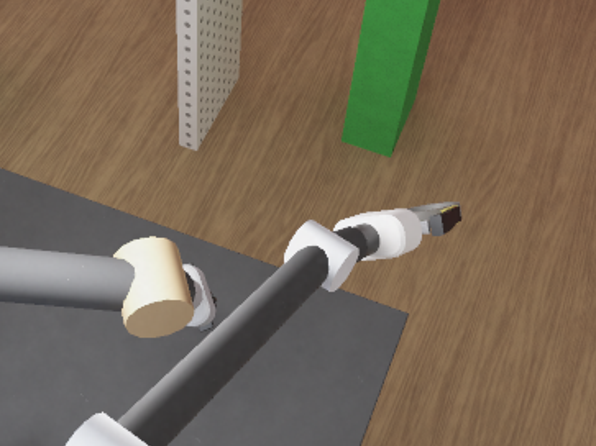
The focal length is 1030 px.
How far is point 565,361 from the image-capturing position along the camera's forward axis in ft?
8.974

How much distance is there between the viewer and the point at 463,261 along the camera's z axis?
9.518 feet

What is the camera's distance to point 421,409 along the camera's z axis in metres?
2.618

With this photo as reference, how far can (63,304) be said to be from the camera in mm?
1271
